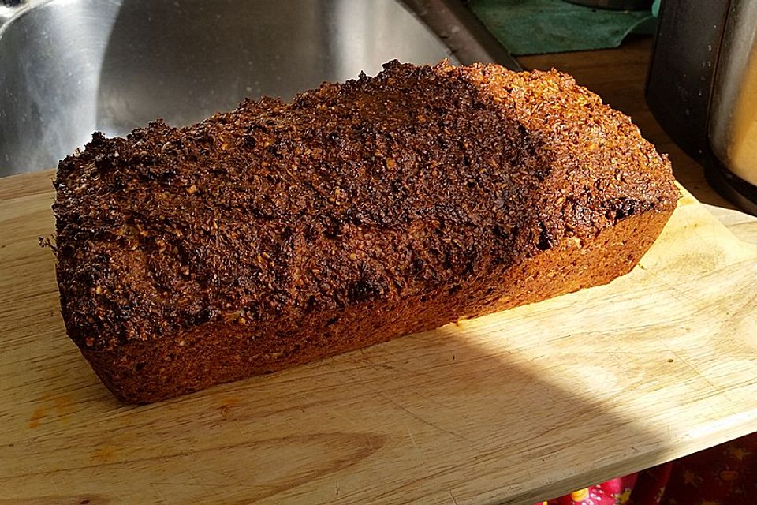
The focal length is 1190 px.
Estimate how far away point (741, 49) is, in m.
0.585
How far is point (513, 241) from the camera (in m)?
0.490
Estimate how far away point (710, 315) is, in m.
0.524
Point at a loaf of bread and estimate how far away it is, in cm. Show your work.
Pixel: (342, 222)
Edge pixels: (58, 279), (659, 156)
Span in the image = sqrt((659 - 58)**2 + (279 - 156)**2) = 613 px
Actual span ~ 25.0 cm
Depth = focal length * actual span / span in the image = 1190 * 25.0 / 613 = 48.5 cm
